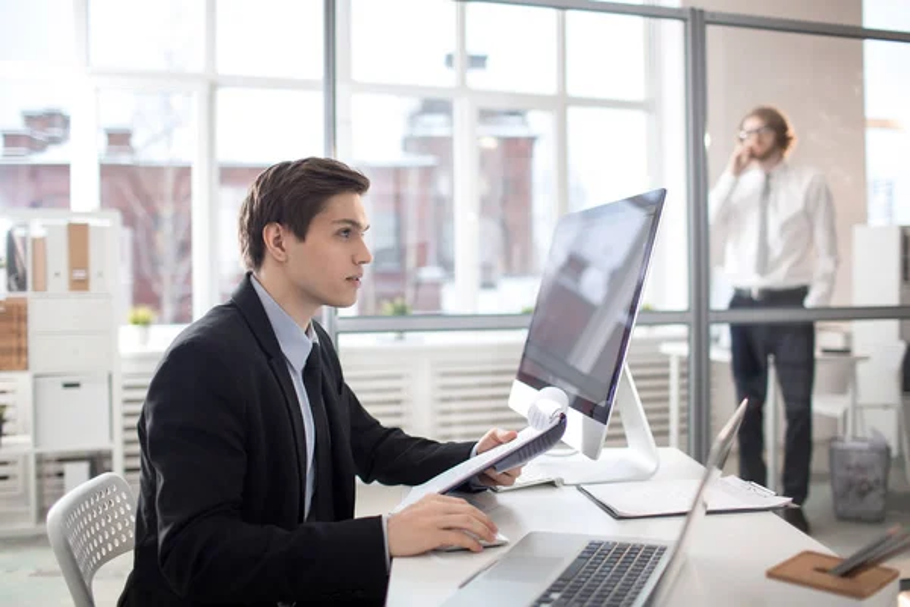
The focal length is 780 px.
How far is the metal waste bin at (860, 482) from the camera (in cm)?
317.4
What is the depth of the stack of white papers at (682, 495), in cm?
126.5
